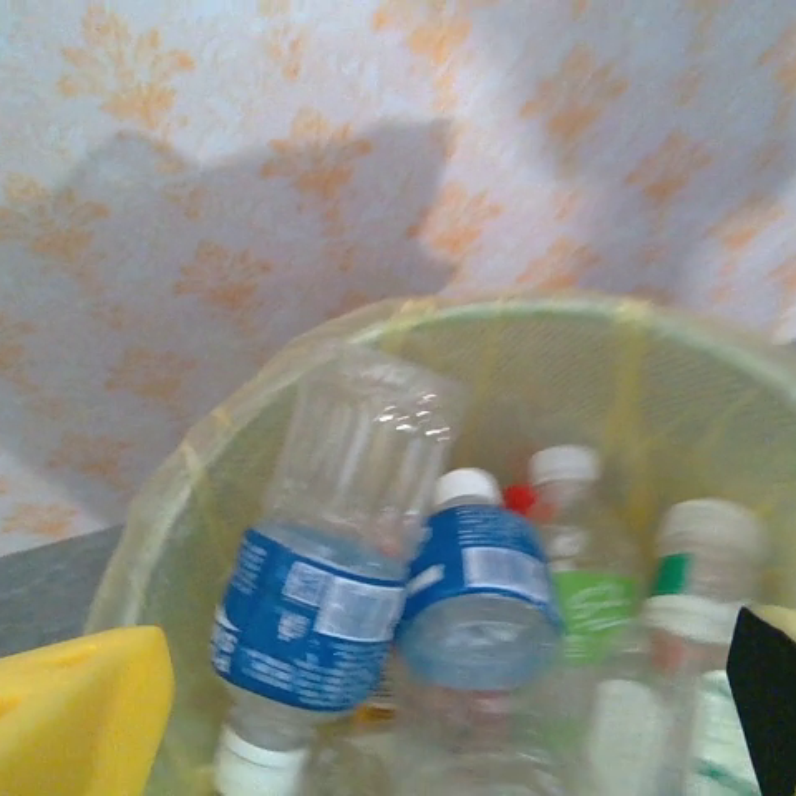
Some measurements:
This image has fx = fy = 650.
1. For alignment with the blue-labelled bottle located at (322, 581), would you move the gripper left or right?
left
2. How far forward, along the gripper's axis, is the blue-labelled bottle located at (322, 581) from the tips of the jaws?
9.4cm
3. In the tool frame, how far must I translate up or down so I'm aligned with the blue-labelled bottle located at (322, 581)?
7.3cm down
